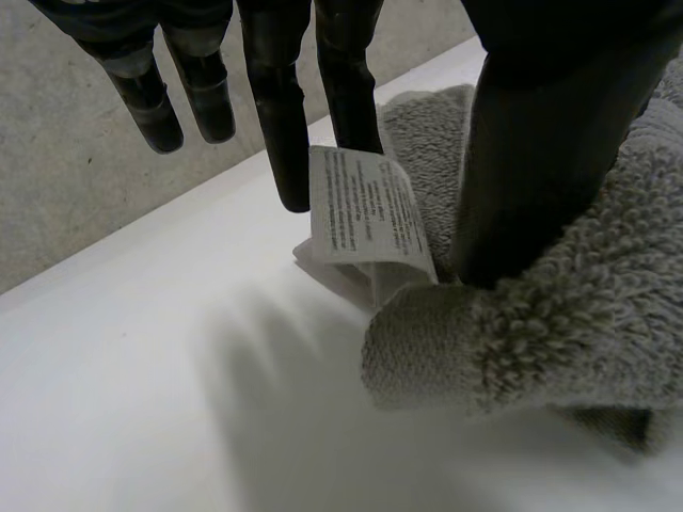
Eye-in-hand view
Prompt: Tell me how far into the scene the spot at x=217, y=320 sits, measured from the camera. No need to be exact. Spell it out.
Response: twenty-eight centimetres

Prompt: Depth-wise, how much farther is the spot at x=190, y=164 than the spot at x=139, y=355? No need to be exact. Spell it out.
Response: thirty-six centimetres

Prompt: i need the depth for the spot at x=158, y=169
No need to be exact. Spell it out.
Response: sixty-two centimetres

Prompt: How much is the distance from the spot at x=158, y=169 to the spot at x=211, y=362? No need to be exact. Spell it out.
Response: forty-six centimetres

